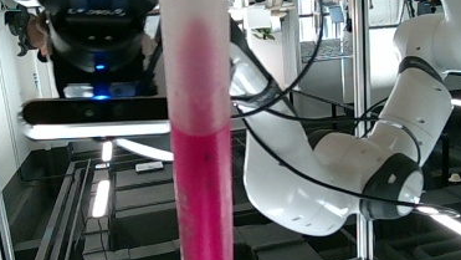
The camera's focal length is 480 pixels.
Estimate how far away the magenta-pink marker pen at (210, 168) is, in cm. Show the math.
Physical span: about 1.5 cm
Opposite edges: (173, 170), (232, 168)
Apparent span = sqrt((232 - 173)^2 + (170 - 168)^2) = 59 px
Depth = focal length * physical span / apparent span = 480 * 1.5 / 59 = 12.2 cm
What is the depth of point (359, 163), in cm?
67.8
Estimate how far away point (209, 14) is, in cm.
10.3
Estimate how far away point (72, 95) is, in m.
0.343
